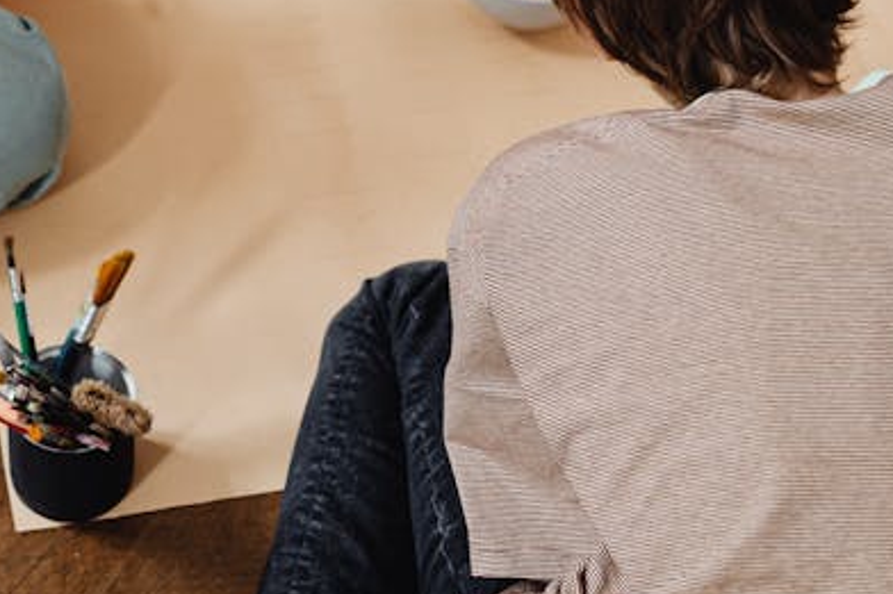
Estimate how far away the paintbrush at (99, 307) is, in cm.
126.0
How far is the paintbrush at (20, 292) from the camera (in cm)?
126.6
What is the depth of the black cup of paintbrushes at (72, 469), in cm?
132.4
